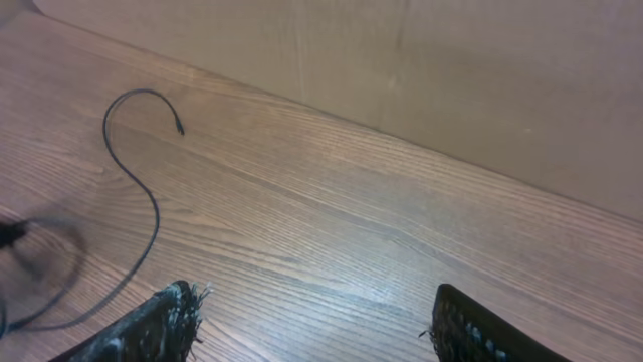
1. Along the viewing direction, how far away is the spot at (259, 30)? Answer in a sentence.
In this image, the depth of the spot at (259, 30) is roughly 0.490 metres.
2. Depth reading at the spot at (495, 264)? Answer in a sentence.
In this image, the depth of the spot at (495, 264) is roughly 0.458 metres.
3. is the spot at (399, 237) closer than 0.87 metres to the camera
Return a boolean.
true
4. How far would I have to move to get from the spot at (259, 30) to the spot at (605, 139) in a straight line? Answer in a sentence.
Measured point to point, the spot at (259, 30) and the spot at (605, 139) are 0.479 metres apart.
